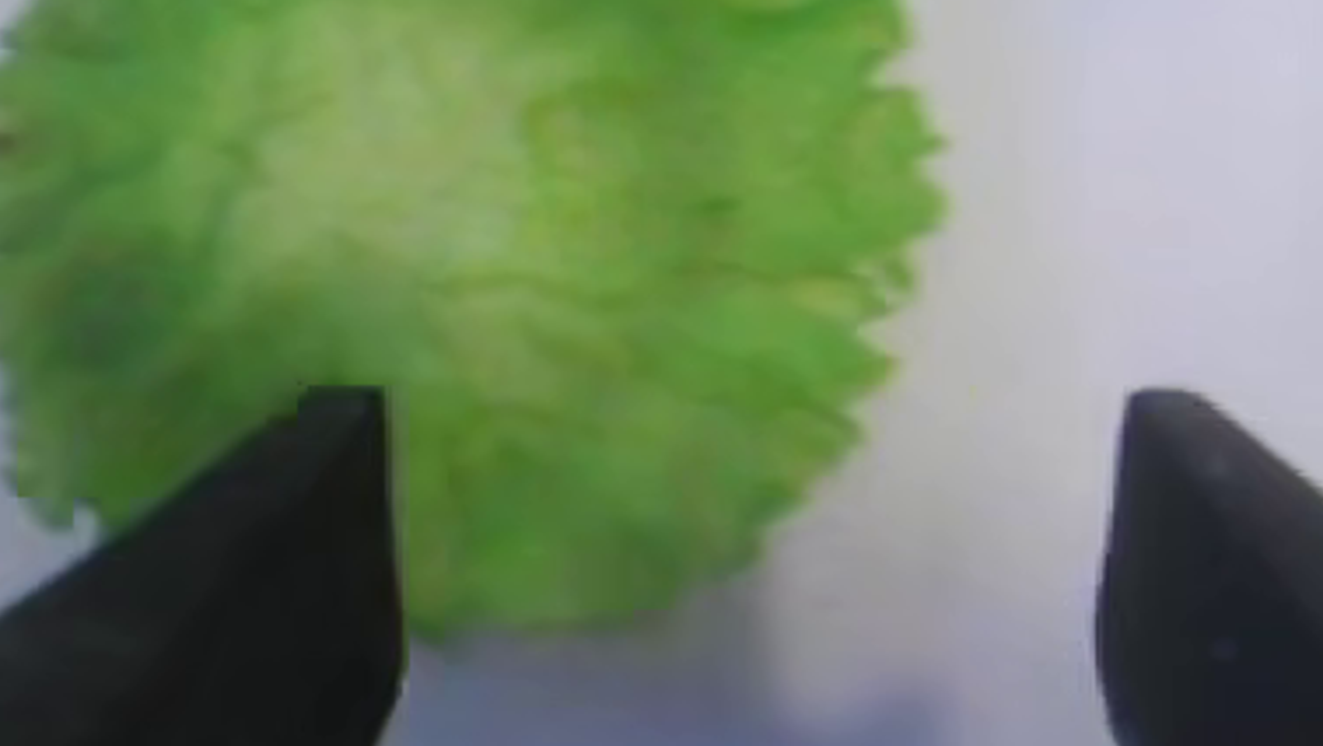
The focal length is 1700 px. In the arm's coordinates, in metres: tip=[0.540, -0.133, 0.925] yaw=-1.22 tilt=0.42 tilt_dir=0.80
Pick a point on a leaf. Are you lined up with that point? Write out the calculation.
Leaf: at (456, 278)
Spot straight below the gripper: (867, 388)
Error right in the image ≈ -0.048 m
Error up in the image ≈ 0.011 m
Image right, in the arm's axes = (cos(yaw), sin(yaw)) = (cos(-1.22), sin(-1.22)) = (0.344, -0.939)
Image up, in the arm's axes = (-sin(yaw), cos(yaw)) = (0.939, 0.344)
Move = error right * image right + error up * image up = -0.048 * (0.344, -0.939) + 0.011 * (0.939, 0.344) = (-0.006, 0.049) m
Goal = tip + move = (0.540, -0.133) + (-0.006, 0.049) = (0.534, -0.084) m
Length of the move = sqrt((-0.006)^2 + 0.049^2) = 0.049 m
Lined up (within 0.02 m)? 0.049 >= 0.02, so no
